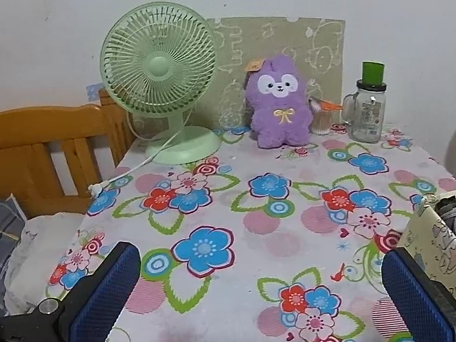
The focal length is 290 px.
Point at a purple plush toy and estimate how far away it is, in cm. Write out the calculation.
Location: (275, 90)
Endpoints: (253, 107), (306, 97)
Apparent size = √((306 − 253)² + (107 − 97)²) = 54 px
Real size ≈ 12.3 cm
Distance from the camera = focal length × real size ÷ apparent size = 290 × 12.3 ÷ 54 = 66.1 cm
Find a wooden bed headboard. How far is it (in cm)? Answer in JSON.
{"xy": [23, 166], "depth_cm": 69.5}
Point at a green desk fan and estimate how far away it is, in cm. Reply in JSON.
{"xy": [157, 53], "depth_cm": 44.8}
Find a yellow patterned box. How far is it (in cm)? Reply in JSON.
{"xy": [428, 239], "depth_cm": 27.3}
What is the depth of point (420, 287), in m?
0.08
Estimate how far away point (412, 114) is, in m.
0.80
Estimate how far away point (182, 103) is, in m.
0.53
